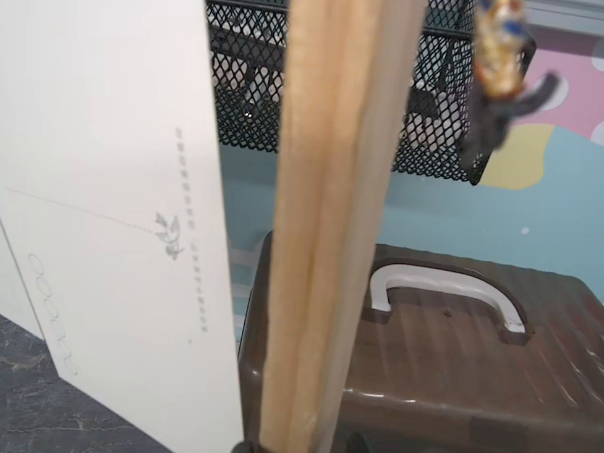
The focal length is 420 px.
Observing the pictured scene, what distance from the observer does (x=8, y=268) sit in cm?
17.2

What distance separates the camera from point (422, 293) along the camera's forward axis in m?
0.356

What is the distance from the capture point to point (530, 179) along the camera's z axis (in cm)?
44.7

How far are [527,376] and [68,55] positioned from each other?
0.325 meters

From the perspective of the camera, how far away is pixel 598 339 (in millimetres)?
340

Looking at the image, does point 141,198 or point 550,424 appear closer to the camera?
point 141,198

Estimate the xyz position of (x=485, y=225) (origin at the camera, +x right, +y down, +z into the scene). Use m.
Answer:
(0.208, 0.000, 0.476)

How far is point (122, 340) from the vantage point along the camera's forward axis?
144 mm

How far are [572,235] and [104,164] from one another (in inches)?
19.95

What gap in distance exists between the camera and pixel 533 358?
314 millimetres

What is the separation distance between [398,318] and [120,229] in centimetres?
25.4

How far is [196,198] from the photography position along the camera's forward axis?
9.8cm

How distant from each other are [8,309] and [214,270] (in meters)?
0.146

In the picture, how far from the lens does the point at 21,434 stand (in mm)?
419

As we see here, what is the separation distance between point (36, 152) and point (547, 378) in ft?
1.096

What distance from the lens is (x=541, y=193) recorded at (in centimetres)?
45.3

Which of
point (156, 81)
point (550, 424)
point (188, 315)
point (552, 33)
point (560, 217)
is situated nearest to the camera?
point (156, 81)

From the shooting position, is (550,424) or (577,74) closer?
(550,424)

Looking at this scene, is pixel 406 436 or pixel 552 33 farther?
pixel 552 33

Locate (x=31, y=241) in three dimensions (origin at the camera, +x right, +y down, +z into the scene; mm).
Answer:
(-98, 5, 149)

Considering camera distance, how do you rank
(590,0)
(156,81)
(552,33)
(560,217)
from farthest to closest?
(560,217)
(552,33)
(590,0)
(156,81)

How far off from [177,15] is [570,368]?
0.348m

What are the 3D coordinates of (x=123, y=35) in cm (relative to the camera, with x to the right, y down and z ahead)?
(-3.9, -3.9, 9.0)
